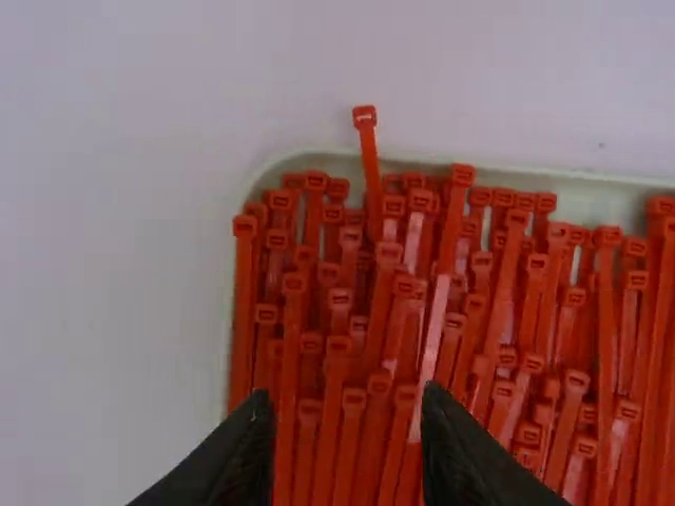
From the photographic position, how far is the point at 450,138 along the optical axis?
0.179m

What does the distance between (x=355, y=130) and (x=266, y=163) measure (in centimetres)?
4.1

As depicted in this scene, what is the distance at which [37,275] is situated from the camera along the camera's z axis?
17.1 cm

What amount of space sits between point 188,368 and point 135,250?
0.179 ft

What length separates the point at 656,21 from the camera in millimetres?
186

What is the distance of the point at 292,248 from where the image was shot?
0.543 feet

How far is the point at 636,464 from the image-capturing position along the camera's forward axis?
170mm

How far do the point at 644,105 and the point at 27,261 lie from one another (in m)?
0.278

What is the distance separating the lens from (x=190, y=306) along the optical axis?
0.567ft

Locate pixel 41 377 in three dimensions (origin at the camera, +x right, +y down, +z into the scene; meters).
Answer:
(-0.127, 0.050, 0.170)

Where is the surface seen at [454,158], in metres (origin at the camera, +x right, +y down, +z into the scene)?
(0.046, -0.043, 0.178)

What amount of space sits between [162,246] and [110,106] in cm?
6.4

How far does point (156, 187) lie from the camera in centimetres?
17.4

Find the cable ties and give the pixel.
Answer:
(422, 317)

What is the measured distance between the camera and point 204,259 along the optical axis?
17.4 centimetres
